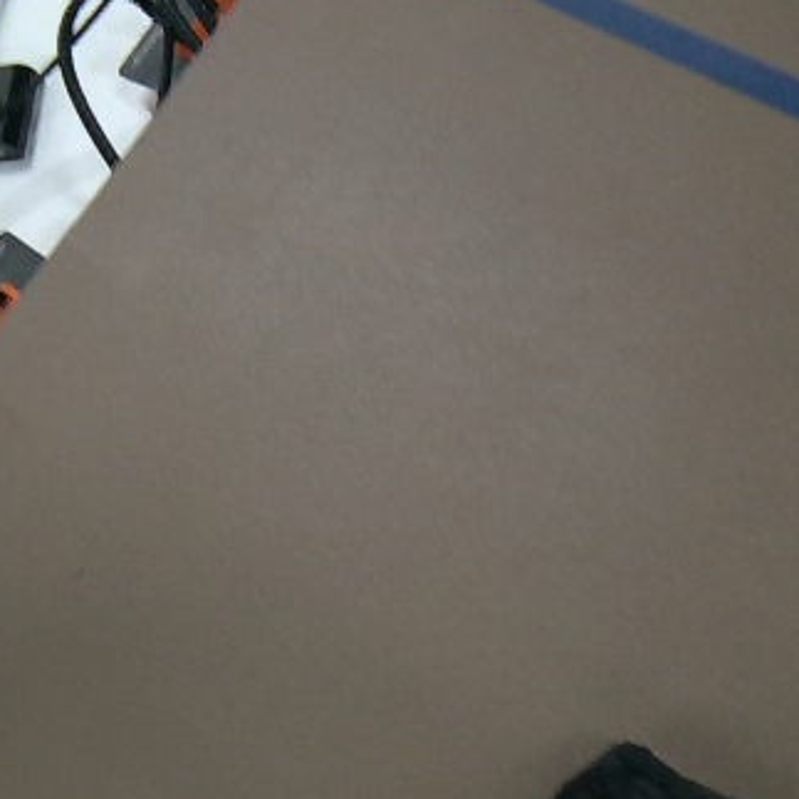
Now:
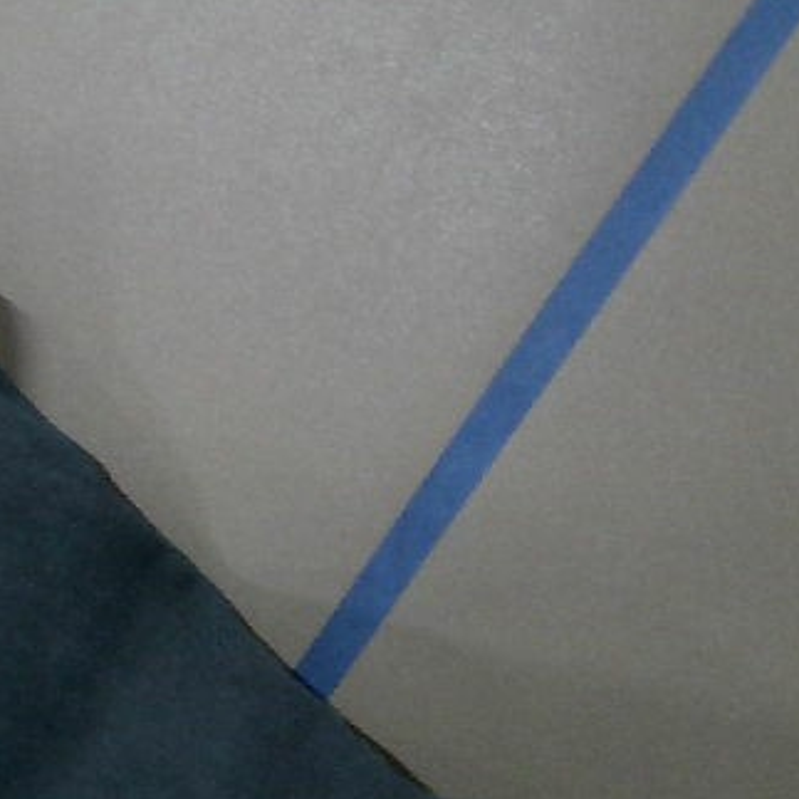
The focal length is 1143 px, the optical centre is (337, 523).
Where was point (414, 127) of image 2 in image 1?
out of view
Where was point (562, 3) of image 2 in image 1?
out of view
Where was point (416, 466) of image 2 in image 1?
out of view
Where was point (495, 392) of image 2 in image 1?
out of view
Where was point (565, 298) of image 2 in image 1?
out of view
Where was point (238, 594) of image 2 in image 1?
out of view
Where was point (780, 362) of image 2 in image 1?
out of view
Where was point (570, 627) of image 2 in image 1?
out of view
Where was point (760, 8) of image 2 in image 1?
out of view
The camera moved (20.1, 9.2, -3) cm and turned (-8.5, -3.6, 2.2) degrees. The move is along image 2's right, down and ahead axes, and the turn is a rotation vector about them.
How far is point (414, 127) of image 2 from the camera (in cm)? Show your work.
Same point in image 1: out of view, so can't triangulate
Depth by eye ≈ 24.2 cm
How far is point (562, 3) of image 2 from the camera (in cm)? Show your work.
Same point in image 1: out of view, so can't triangulate
Depth by eye ≈ 23.1 cm
